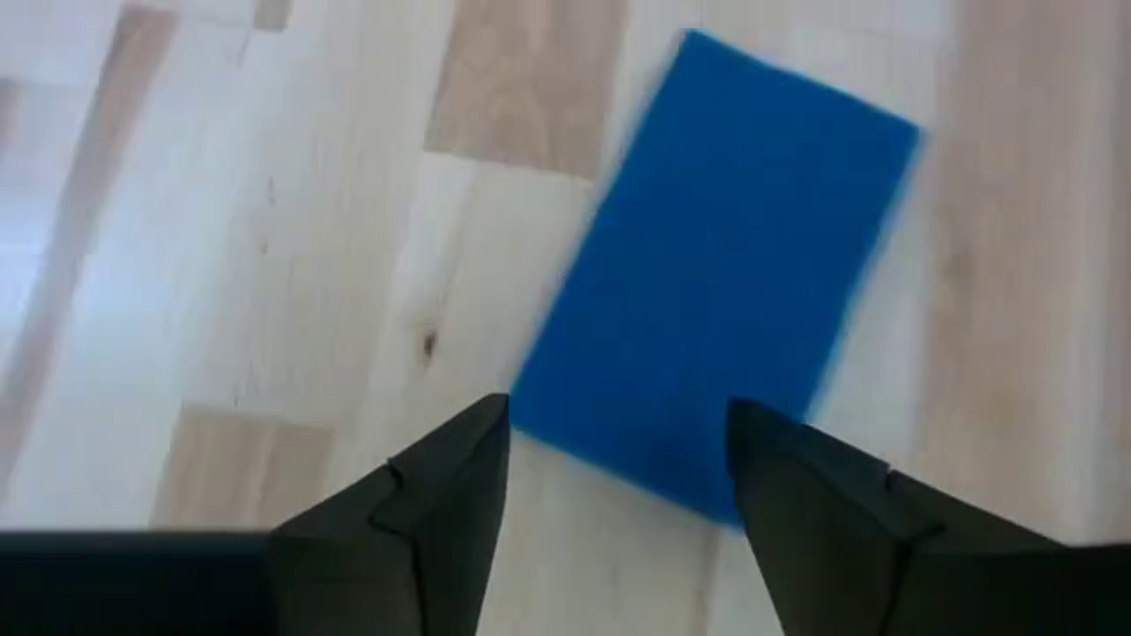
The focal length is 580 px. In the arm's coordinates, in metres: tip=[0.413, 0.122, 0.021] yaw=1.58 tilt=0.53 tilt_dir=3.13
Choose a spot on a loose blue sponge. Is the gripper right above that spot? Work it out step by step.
Loose blue sponge: pixel (714, 371)
Going straight down, the gripper lands at: (608, 418)
Error right in the image ≈ 0.024 m
Error up in the image ≈ 0.011 m
Image right, in the arm's axes = (cos(yaw), sin(yaw)) = (cos(1.58), sin(1.58)) = (-0.009, 1.000)
Image up, in the arm's axes = (-sin(yaw), cos(yaw)) = (-1.000, -0.009)
Move = error right × image right + error up × image up = 0.024 × (-0.009, 1.000) + 0.011 × (-1.000, -0.009) = (-0.011, 0.024) m
Goal = tip + move = (0.413, 0.122) + (-0.011, 0.024) = (0.402, 0.146) m
Length of the move = √((-0.011)² + 0.024²) = 0.026 m
Lined up (within 0.02 m)? 0.026 ≥ 0.02, so no
